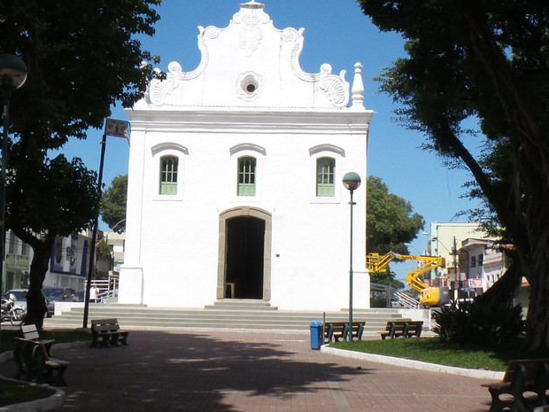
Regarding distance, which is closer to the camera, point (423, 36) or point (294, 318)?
point (423, 36)

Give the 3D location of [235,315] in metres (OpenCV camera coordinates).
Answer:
(-1.40, 3.91, 29.93)

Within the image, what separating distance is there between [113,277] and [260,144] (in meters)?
13.0

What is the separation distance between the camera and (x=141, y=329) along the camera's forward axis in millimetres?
28390

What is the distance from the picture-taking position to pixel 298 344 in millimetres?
23225

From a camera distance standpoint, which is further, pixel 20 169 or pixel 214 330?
pixel 214 330

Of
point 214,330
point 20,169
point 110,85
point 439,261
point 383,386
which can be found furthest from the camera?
point 439,261

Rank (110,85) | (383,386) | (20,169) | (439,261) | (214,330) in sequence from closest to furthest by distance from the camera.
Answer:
1. (383,386)
2. (110,85)
3. (20,169)
4. (214,330)
5. (439,261)

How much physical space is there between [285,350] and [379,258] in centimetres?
2737

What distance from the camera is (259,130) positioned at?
32269 millimetres

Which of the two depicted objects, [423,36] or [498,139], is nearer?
[423,36]

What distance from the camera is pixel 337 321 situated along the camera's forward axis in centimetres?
2704

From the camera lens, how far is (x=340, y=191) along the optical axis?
31910 mm

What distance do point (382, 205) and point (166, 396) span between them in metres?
54.2

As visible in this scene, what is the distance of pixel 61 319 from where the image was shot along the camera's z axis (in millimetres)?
29659

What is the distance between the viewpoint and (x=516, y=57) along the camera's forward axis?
61.2 feet

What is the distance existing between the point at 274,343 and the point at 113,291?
38.9 feet

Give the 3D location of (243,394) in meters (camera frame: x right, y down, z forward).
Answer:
(-0.45, 2.78, 12.45)

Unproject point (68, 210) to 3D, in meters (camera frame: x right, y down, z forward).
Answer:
(-5.63, 0.11, 22.81)

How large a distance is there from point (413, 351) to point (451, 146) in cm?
666

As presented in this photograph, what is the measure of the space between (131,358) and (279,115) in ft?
52.5

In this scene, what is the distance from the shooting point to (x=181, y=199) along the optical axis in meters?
32.1

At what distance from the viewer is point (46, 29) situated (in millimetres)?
15342
